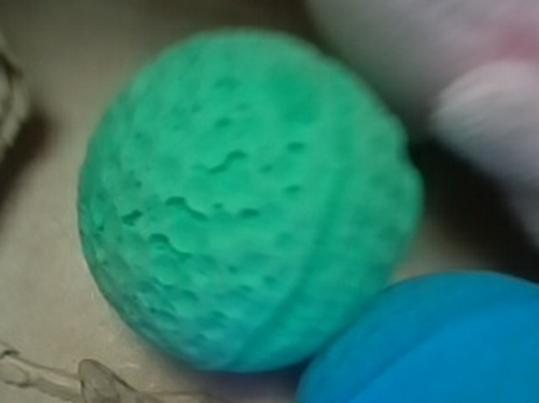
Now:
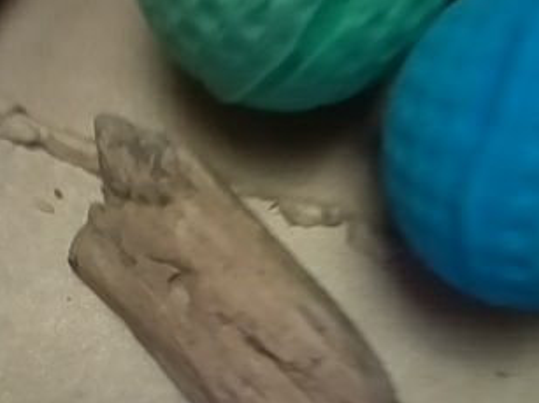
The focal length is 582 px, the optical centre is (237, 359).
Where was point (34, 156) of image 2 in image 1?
[26, 394]
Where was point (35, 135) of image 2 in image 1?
[26, 377]
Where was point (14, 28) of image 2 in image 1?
out of view
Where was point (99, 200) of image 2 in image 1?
out of view
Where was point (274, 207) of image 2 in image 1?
out of view
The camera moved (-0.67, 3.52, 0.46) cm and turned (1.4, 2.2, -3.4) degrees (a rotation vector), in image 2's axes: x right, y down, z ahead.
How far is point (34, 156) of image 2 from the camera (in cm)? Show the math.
In image 1: (26, 394)
Lens distortion: small
With the camera's turn undone = (26, 394) rotated by (-1.4, -2.2, 3.4) degrees = (-2, 395)
Shift in y = 395 - 156 = 239 px
Pixels from centre = 395 - 359 = 36 px
Depth = (focal length * move down - pixels from centre * move ahead) / shift = (582 * 3.52 - 36 * 0.46) / 239 = (2048.64 - 16.56) / 239 = 2032.08 / 239 = 8.5 cm
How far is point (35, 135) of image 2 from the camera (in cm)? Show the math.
In image 1: (26, 377)
Lens distortion: small
With the camera's turn undone = (26, 377) rotated by (-1.4, -2.2, 3.4) degrees = (-1, 378)
Shift in y = 378 - 135 = 243 px
Pixels from centre = 378 - 359 = 19 px
Depth = (focal length * move down - pixels from centre * move ahead) / shift = (582 * 3.52 - 19 * 0.46) / 243 = (2048.64 - 8.74) / 243 = 2039.9 / 243 = 8.4 cm
